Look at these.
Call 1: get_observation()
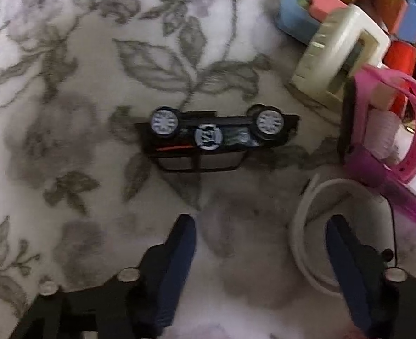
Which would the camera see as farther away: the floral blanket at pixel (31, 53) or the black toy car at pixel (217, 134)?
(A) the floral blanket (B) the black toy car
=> (A) the floral blanket
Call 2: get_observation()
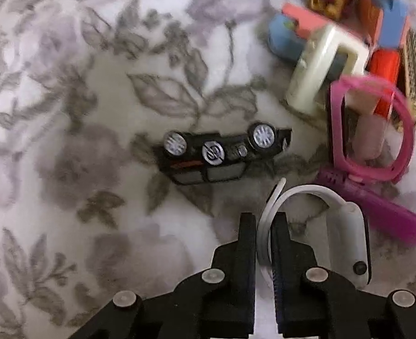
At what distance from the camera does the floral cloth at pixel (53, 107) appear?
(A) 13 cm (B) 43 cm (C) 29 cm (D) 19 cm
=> (D) 19 cm
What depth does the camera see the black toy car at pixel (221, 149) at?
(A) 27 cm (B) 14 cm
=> (B) 14 cm
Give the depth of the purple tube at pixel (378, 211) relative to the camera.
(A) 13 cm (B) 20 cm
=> (A) 13 cm
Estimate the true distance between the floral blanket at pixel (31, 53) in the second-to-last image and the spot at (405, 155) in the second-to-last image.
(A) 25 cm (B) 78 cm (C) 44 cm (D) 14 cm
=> (A) 25 cm
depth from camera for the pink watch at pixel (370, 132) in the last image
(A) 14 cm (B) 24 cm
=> (A) 14 cm
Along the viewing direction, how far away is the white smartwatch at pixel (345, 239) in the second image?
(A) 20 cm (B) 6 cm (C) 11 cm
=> (C) 11 cm
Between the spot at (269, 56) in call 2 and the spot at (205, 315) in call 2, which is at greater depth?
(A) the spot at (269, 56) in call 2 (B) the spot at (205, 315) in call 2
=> (A) the spot at (269, 56) in call 2
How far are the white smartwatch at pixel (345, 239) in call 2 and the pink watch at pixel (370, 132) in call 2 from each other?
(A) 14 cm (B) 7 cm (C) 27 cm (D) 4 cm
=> (B) 7 cm
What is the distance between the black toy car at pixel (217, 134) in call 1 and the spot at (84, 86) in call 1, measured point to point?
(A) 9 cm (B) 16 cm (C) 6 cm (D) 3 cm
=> (A) 9 cm
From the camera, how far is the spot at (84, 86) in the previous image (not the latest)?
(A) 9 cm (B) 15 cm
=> (B) 15 cm
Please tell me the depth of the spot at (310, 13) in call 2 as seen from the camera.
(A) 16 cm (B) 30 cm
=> (A) 16 cm
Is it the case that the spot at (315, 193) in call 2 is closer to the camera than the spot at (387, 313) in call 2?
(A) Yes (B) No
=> (B) No
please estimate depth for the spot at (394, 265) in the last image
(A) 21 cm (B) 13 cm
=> (B) 13 cm
